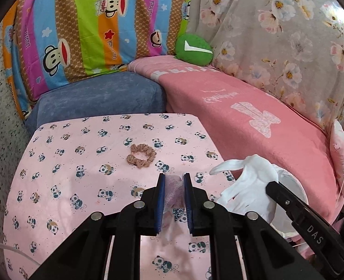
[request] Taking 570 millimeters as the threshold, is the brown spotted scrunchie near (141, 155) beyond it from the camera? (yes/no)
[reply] No.
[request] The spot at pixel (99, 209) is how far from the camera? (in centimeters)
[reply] 23.8 centimeters.
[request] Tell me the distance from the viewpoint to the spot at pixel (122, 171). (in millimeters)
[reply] Roughly 316 millimeters from the viewpoint.
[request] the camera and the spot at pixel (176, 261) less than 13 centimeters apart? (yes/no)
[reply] No.
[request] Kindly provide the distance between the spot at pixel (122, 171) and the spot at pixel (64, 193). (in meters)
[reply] About 0.160 meters, straight-line.
